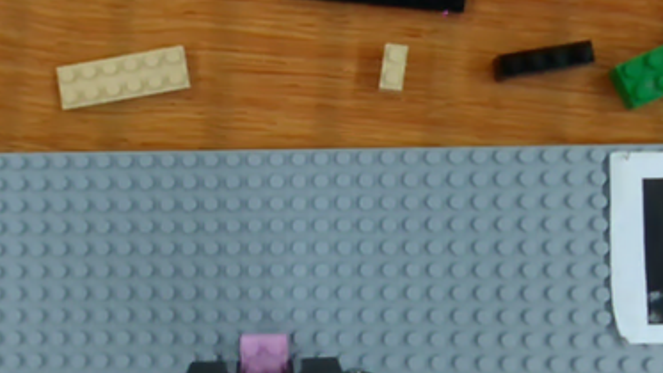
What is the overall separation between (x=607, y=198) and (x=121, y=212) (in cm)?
17.3

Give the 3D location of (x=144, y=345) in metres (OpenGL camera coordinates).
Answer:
(-0.067, -0.057, -0.287)

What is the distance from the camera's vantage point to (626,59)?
29.3 centimetres

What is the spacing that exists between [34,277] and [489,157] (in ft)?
0.560

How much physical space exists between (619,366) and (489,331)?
4.5 cm

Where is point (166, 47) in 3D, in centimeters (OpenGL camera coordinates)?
(-6.2, 5.2, -29.6)

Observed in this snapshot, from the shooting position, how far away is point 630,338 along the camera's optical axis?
0.284 metres

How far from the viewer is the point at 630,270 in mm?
286

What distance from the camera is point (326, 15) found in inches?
11.65

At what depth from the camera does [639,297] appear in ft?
0.936

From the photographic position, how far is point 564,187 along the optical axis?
28.9 cm

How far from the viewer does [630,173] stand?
11.33 inches

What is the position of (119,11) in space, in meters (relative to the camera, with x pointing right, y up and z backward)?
(-0.080, 0.066, -0.297)

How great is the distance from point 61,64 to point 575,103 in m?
0.189

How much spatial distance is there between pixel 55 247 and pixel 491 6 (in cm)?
18.2

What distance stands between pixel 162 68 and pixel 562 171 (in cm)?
14.8

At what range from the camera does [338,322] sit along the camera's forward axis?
287 mm

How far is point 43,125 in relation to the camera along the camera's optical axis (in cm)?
29.4
